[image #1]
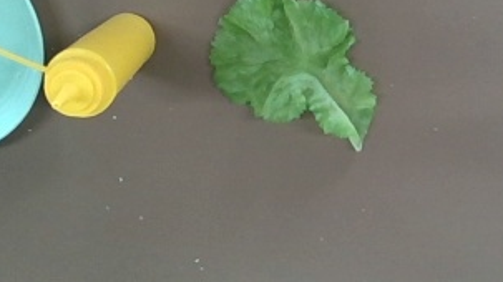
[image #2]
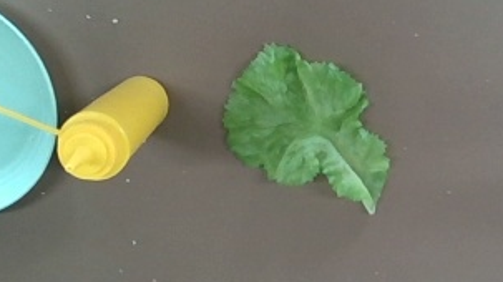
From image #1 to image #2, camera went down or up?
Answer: up
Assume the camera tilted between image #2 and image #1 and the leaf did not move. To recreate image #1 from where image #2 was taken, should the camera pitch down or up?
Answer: down
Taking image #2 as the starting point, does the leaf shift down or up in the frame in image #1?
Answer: up
